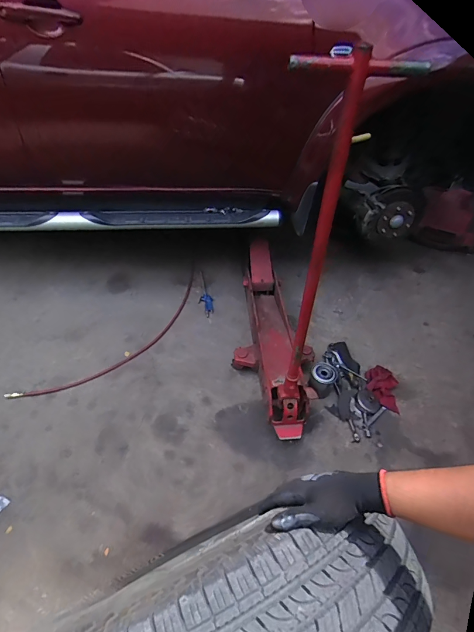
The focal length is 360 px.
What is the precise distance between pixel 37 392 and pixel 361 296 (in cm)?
152.8

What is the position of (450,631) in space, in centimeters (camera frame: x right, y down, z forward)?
(57.1, 84.3, 96.2)

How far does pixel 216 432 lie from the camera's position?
52.54 inches

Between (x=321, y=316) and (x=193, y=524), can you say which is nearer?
(x=193, y=524)

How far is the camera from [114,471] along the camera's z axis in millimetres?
1235

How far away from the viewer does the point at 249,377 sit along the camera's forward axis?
1.501 m

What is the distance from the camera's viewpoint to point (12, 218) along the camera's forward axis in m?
1.675

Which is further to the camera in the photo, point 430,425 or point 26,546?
point 430,425

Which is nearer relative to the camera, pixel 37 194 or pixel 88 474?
pixel 88 474

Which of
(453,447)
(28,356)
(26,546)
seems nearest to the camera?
(26,546)

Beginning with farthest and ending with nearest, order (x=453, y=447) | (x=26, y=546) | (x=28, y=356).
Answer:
(x=28, y=356), (x=453, y=447), (x=26, y=546)

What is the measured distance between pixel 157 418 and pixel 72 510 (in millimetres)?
392

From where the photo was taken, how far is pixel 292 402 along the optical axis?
4.070 ft

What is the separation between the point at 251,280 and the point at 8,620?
137.8cm

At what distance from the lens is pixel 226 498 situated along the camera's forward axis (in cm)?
116.7

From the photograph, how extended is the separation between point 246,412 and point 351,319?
2.255 feet

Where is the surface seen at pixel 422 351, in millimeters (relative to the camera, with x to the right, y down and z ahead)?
(798, 155, 1546)

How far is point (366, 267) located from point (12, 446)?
1756 millimetres

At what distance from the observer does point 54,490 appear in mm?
1198

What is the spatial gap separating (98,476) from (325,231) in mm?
1075

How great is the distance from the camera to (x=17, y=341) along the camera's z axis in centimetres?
161.1

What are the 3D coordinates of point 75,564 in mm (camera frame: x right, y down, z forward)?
(-476, 733, 1060)

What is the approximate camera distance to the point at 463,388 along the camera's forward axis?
1.453 m
